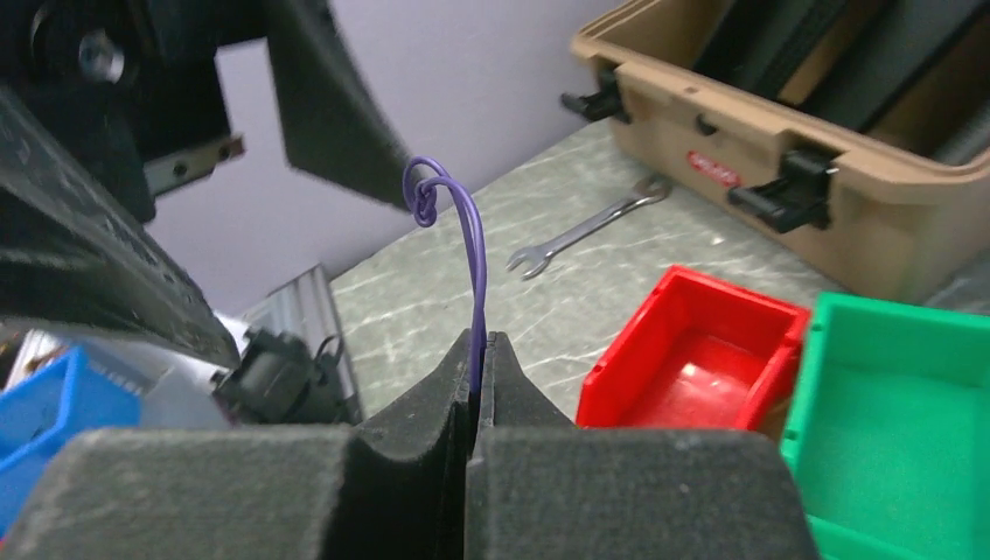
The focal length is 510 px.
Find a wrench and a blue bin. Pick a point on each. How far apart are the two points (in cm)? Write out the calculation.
Wrench: at (654, 187), depth ~ 64.3 cm
Blue bin: at (67, 401), depth ~ 58.8 cm
Difference in the image plane ~ 75.1 cm
Depth difference = 64.3 - 58.8 = 5.5 cm
Straight-line distance = sqrt(difference in the image plane**2 + depth difference**2) = sqrt(75.1**2 + 5.5**2) = 75.3 cm
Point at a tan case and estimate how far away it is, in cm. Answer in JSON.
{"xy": [908, 203], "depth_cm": 32.3}
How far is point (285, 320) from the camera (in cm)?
73.1
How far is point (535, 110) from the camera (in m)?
0.794
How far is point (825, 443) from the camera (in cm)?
38.8
